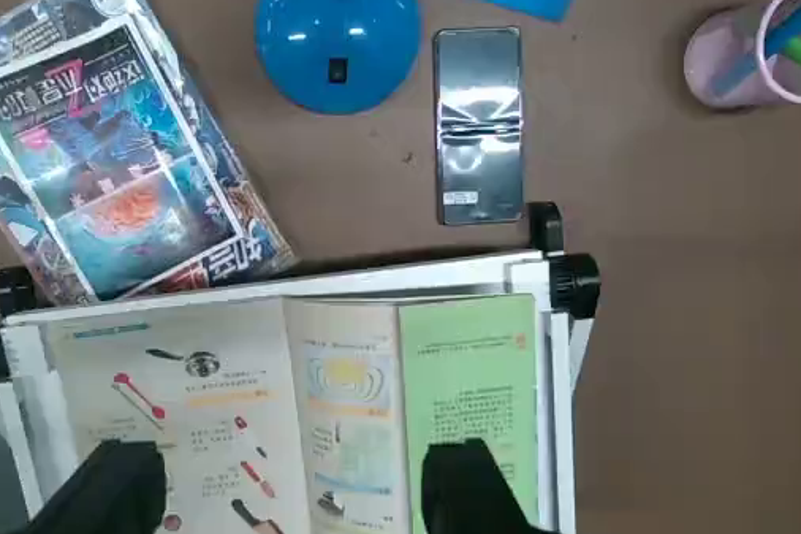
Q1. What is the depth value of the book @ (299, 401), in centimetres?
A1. 44.3 cm

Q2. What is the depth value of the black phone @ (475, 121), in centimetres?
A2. 53.3 cm

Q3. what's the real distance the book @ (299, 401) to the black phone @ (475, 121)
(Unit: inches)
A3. 11.1 in

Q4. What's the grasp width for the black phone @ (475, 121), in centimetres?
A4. 7.6 cm

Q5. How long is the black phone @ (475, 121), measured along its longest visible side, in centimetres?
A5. 16.8 cm

